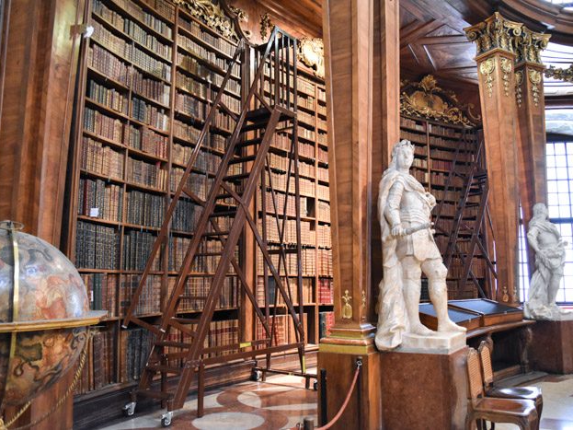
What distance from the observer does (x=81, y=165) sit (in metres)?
4.51

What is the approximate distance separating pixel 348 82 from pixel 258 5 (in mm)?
3840

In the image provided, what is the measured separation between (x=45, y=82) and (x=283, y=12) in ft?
16.1

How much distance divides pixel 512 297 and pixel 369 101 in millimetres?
4372

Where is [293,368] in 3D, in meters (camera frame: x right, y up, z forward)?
(0.10, -2.03, 6.50)

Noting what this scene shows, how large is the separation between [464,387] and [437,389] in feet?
1.08

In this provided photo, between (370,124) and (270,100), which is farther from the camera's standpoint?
(270,100)

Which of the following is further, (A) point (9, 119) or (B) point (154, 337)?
(B) point (154, 337)

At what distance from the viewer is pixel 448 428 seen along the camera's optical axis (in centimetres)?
324

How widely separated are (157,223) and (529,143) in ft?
19.0

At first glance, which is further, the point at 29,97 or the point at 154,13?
the point at 154,13

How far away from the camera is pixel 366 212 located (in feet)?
12.4

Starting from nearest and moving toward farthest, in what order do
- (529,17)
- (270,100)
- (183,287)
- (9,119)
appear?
(9,119)
(183,287)
(270,100)
(529,17)

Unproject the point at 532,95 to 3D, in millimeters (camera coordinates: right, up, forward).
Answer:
(3900, 1898, 7716)

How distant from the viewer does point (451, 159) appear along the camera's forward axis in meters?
10.4

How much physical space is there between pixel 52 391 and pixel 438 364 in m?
2.51

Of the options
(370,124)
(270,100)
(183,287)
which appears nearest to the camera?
(370,124)

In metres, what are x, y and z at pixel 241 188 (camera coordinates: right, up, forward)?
(-0.58, 0.35, 6.42)

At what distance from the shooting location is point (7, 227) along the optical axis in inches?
74.0

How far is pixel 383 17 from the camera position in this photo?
14.1 feet

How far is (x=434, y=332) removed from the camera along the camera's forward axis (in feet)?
11.7

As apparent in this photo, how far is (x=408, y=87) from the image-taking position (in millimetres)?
10134

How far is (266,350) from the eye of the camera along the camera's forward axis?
4.85m
